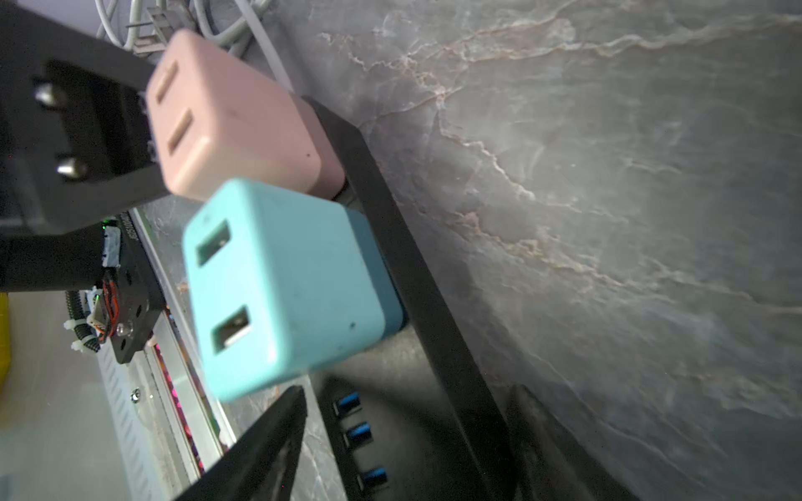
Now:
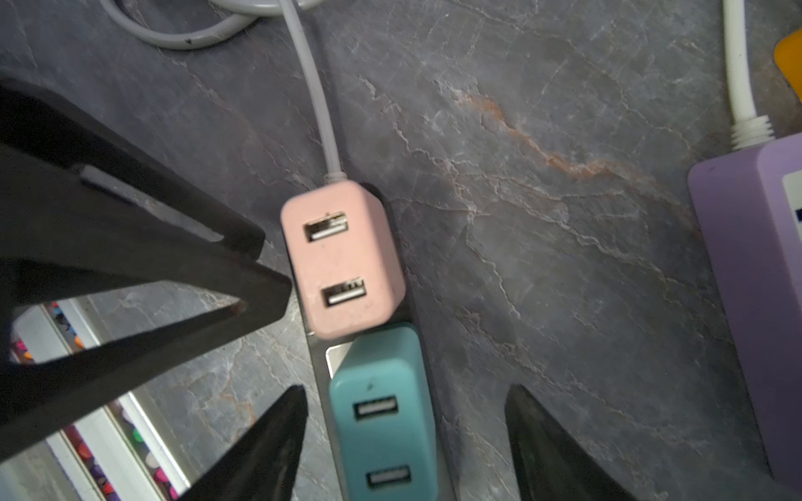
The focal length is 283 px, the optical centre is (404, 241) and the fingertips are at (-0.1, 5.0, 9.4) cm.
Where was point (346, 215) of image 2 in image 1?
[178, 62]
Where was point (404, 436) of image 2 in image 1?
[235, 274]
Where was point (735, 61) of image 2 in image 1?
out of view
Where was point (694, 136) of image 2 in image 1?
out of view
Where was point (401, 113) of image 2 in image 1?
[354, 40]
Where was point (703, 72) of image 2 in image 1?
out of view
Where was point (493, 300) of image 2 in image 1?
[490, 188]
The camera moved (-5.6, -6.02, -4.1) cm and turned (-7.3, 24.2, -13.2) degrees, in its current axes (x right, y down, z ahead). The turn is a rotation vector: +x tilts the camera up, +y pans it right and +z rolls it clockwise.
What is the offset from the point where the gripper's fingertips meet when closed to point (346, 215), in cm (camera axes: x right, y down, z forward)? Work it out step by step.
Same point in image 1: (178, 62)
Lens distortion: small
Corrected for the turn = (178, 62) rotated by (7.3, -24.2, 13.2) degrees = (-106, -266)
Shift in y = -266 - 215 = -481 px
Pixels from centre = -266 - 241 = -507 px
Depth = (focal length · move down - pixels from centre · move ahead) / shift = (283 · (-6.02) - (-507) · (-4.1)) / (-481) = (-1703.66 - 2078.7) / (-481) = -3782.36 / (-481) = 7.9 cm
Right of the camera = (x - centre x) · depth / focal length = (346 - 404) · 7.9 / 283 = -1.6 cm
Down from the camera = (y - centre y) · depth / focal length = (215 - 241) · 7.9 / 283 = -0.7 cm
From the fingertips = (right, down, depth) - fingertips = (-1.6, -0.7, 7.9) - (-0.1, 5.0, 9.4) = (-1.5, -5.7, -1.5) cm
Would closing now pinch that exact spot? no
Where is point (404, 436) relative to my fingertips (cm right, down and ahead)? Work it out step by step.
Same point in image 1: (235, 274)
Lens distortion: small
Corrected for the turn = (235, 274) rotated by (7.3, -24.2, 13.2) degrees = (-1, 167)
Shift in x = -1 - 404 = -405 px
Pixels from centre = -1 - 404 = -405 px
Depth = (focal length · move right - pixels from centre · move ahead) / shift = (283 · (-5.6) - (-405) · (-4.1)) / (-405) = (-1584.8 - 1660.5) / (-405) = -3245.3 / (-405) = 8.0 cm
Right of the camera ≈ 0.0 cm
Down from the camera ≈ 5.2 cm
From the fingertips = (right, down, depth) - fingertips = (0.0, 5.2, 8.0) - (-0.1, 5.0, 9.4) = (0.1, 0.2, -1.4) cm
Would closing now pinch that exact spot? yes
